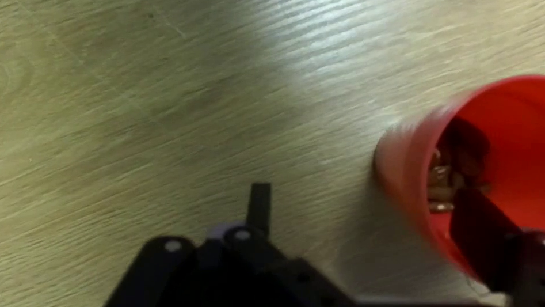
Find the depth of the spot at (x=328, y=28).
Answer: about 0.252 meters
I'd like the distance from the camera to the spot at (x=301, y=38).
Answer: about 0.252 meters
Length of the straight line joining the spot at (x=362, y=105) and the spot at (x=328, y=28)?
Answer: about 0.049 meters
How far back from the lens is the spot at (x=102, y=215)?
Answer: about 0.258 meters
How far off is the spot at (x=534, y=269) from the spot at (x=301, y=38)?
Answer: about 0.187 meters
